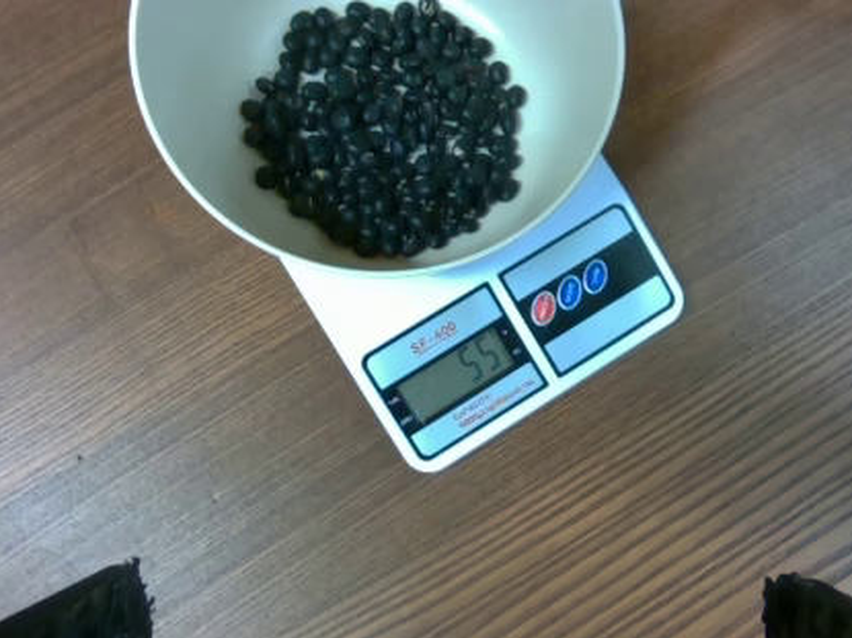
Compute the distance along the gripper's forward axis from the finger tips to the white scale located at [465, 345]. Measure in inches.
8.1
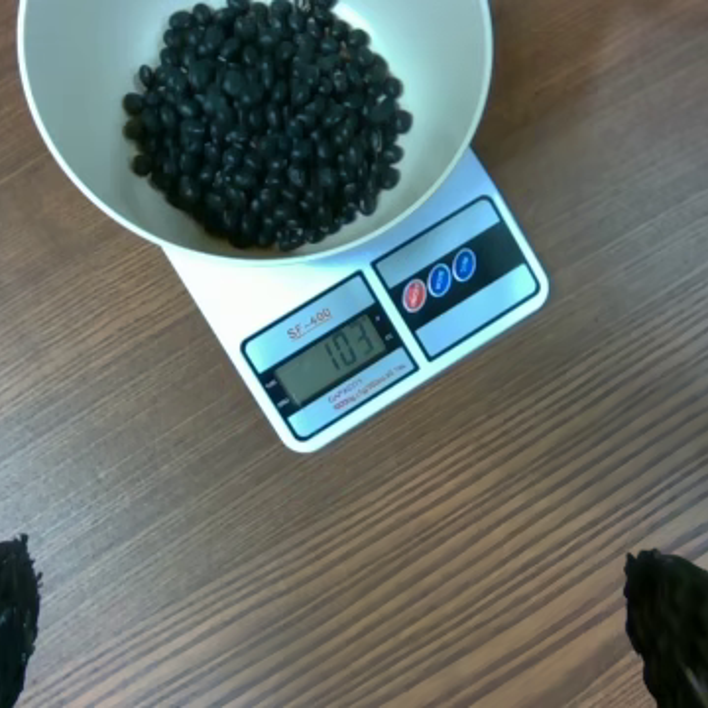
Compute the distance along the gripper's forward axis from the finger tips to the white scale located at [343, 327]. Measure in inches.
8.2
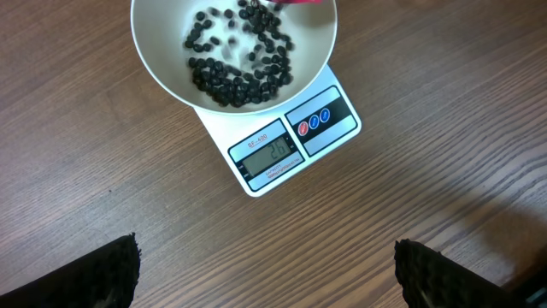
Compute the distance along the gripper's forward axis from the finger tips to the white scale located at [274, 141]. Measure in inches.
8.2
